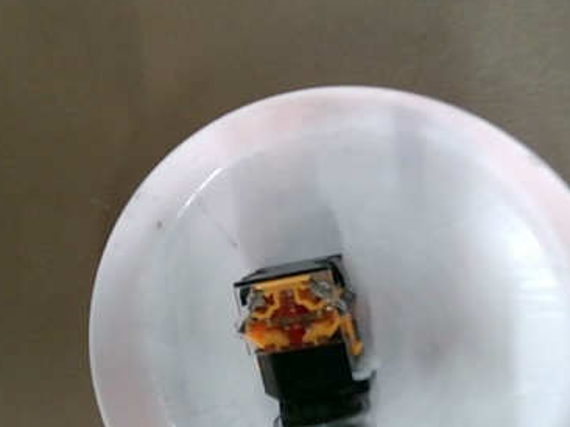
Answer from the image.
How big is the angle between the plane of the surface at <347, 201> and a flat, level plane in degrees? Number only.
5
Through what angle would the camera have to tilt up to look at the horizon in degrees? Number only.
75
